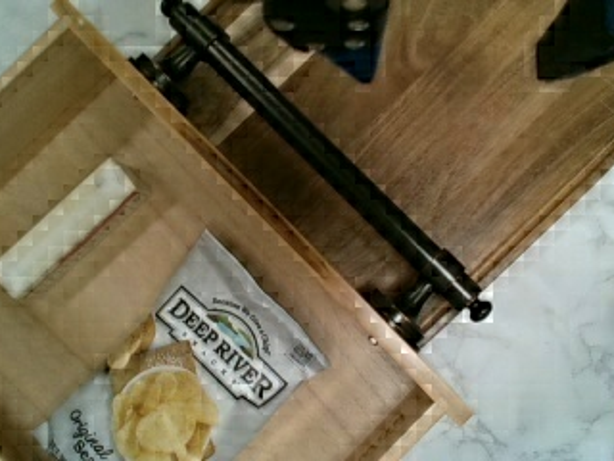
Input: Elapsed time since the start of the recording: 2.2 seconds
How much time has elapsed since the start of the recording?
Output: 2.2 seconds
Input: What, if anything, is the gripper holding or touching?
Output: The gripper does not appear to be holding anything.
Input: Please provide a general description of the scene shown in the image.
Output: An open wooden drawer with a dark bar handle on its front is seen from above. Inside the drawer are a bag of Deep River chips and a whitish block-like object. A pale, marble-patterned surface is visible around the drawer.
Input: Give me the depth of the handle seen at (329, 160).
Output: The picture puts the handle seen at (329, 160) at a depth of 39 cm.
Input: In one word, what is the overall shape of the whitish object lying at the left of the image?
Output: Rectangular
Input: is the spot at (509, 104) closer than 30 cm to the camera
(yes/no)
Output: no
